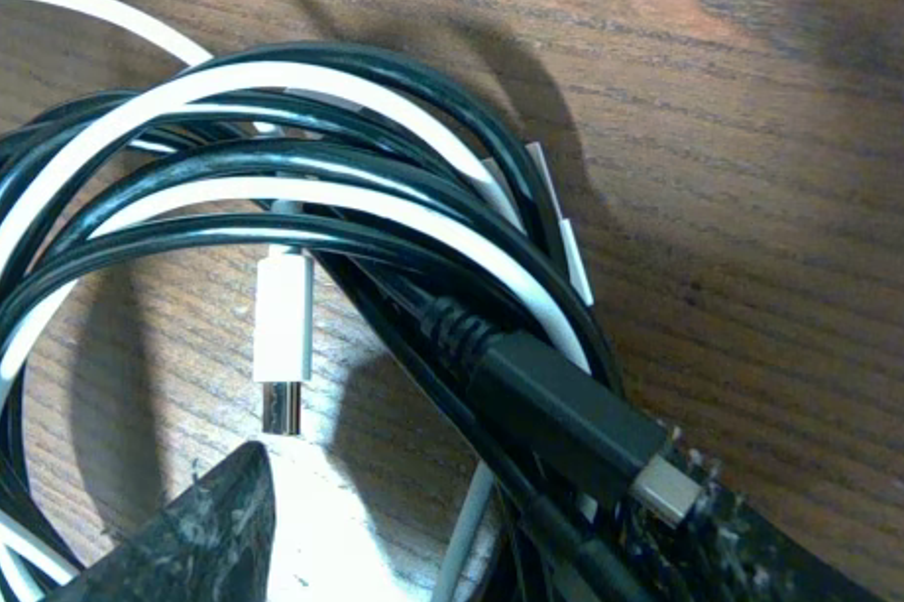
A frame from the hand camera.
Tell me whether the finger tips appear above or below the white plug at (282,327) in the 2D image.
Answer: Below
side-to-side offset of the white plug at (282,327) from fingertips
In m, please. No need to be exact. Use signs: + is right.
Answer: -0.02
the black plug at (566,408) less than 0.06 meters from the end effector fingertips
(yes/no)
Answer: Yes
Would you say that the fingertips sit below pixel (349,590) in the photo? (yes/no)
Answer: No
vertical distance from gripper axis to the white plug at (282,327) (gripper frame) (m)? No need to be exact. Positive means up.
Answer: 0.03
